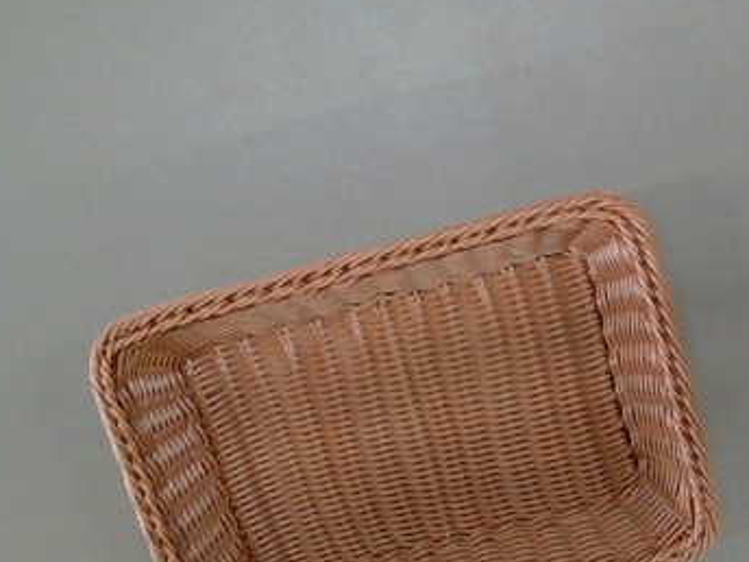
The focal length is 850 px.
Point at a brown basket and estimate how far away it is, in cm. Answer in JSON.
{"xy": [432, 434], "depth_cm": 56.8}
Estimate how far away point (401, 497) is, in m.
0.575
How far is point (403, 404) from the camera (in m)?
0.564
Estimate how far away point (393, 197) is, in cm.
54.4
